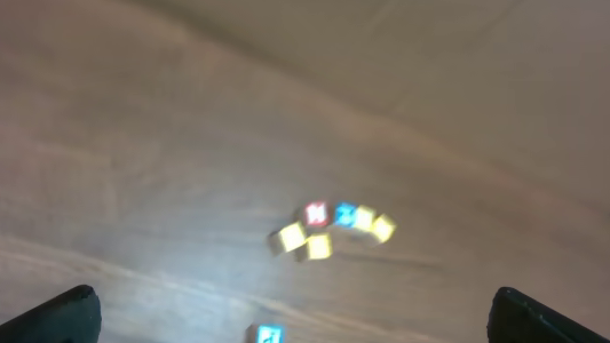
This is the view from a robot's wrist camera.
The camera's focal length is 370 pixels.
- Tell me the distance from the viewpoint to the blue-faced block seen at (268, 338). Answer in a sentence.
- The blue-faced block seen at (268, 338) has a depth from the camera of 426 mm.
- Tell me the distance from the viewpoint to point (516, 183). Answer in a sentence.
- Point (516, 183) has a depth from the camera of 771 mm.
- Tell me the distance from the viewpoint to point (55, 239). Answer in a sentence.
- Point (55, 239) has a depth from the camera of 389 mm.
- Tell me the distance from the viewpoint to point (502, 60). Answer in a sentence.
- Point (502, 60) has a depth from the camera of 558 mm.
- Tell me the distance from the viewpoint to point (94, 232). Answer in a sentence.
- Point (94, 232) has a depth from the camera of 408 mm.
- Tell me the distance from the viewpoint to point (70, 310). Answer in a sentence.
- Point (70, 310) has a depth from the camera of 78 mm.
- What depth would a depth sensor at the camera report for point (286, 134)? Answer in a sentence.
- The camera is separated from point (286, 134) by 570 mm.
